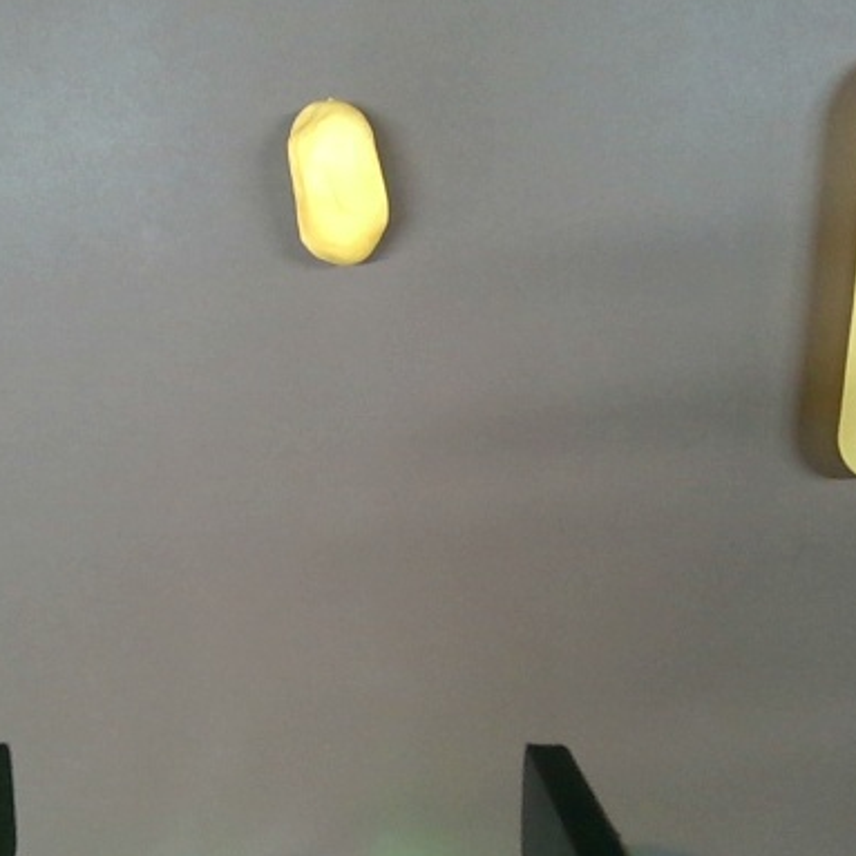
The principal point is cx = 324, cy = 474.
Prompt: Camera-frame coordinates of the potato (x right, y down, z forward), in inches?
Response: (0.4, -6.2, 19.1)

